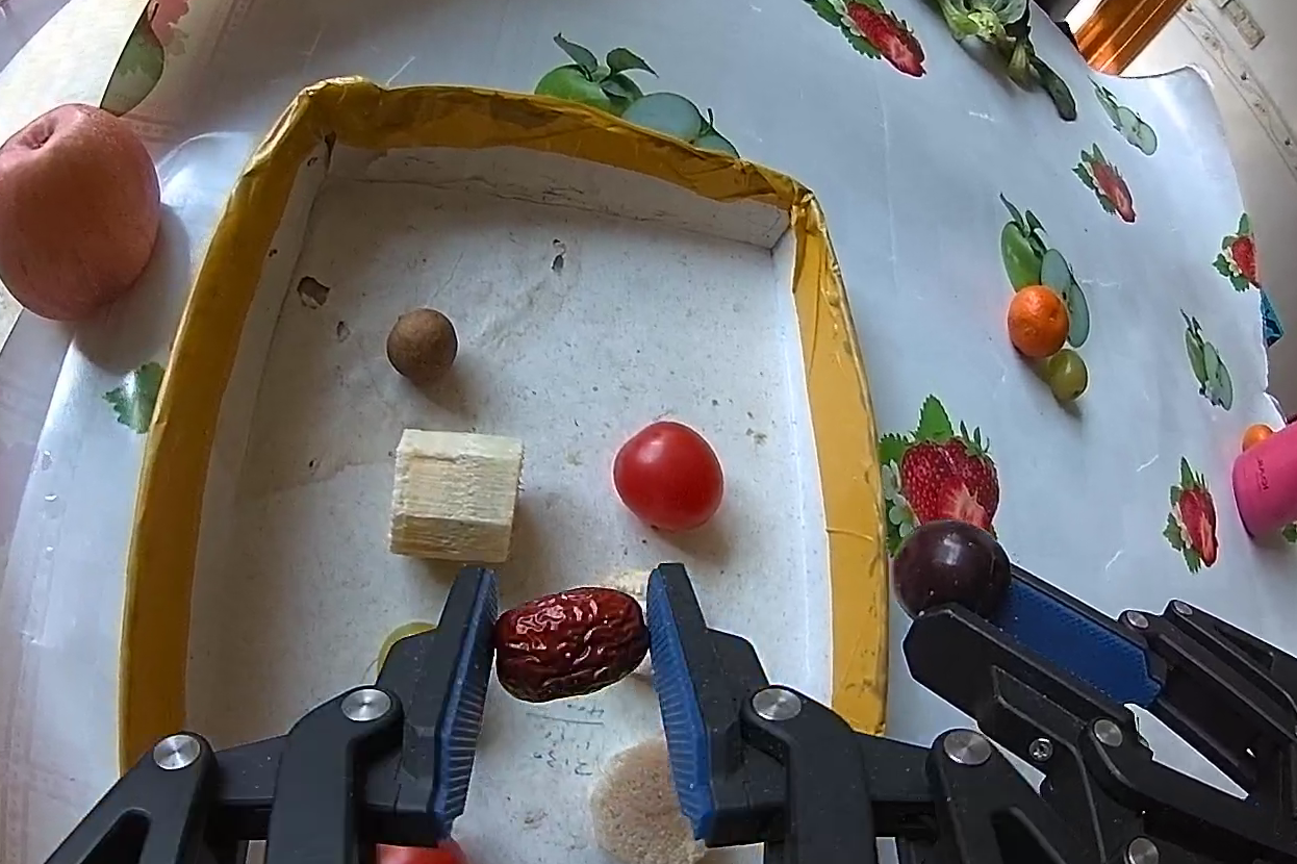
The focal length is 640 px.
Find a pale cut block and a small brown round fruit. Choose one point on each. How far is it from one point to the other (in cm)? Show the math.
Pale cut block: at (453, 483), depth ~ 15.6 cm
Small brown round fruit: at (424, 338), depth ~ 17.9 cm
Gap in the image plane ~ 4.1 cm
Depth gap = 17.9 - 15.6 = 2.3 cm
Distance = sqrt(gap in the image plane**2 + depth gap**2) = sqrt(4.1**2 + 2.3**2) = 4.7 cm
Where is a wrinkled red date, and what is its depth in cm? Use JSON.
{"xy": [568, 643], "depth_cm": 10.2}
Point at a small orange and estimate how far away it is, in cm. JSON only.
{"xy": [1037, 319], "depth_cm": 24.6}
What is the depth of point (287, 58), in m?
0.220
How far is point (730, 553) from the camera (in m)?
0.195
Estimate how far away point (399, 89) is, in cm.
18.0
